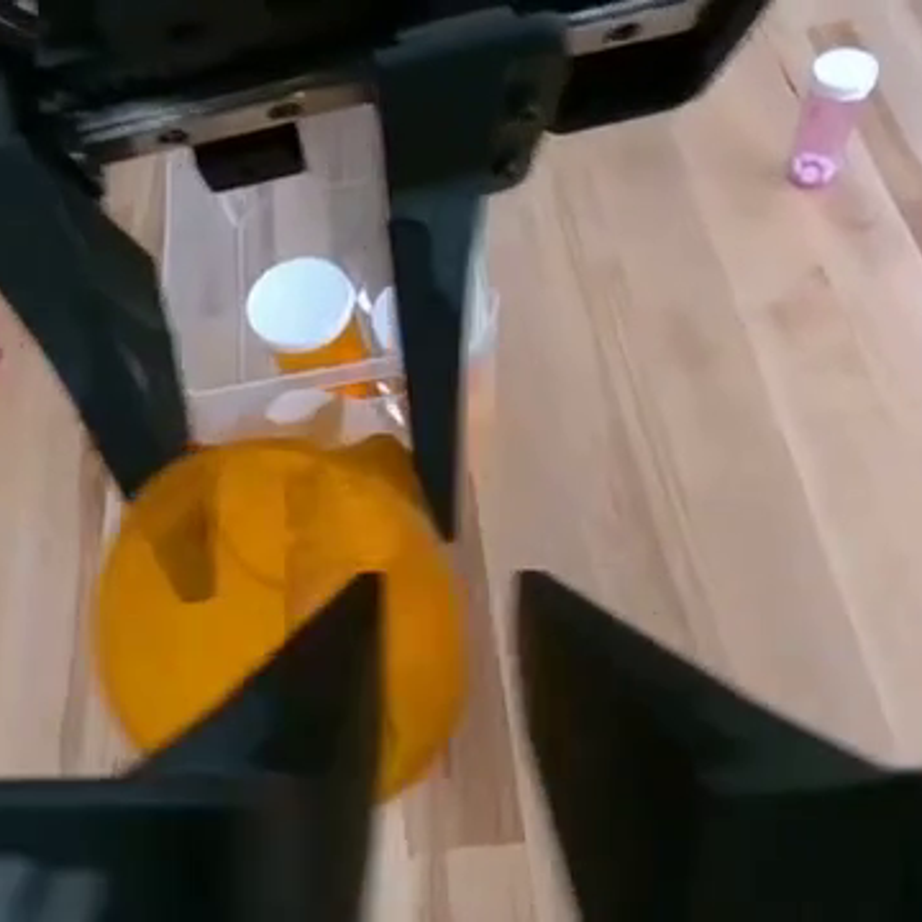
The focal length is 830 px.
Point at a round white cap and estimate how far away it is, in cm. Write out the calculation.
Position in the image: (300, 298)
Edge pixels: (247, 304), (352, 304)
Apparent size = 352 − 247 = 105 px
True size ≈ 4.6 cm
Distance = focal length × true size / apparent size = 830 × 4.6 / 105 = 36.4 cm
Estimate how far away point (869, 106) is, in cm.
43.5
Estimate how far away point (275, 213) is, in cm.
47.1
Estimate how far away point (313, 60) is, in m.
0.14
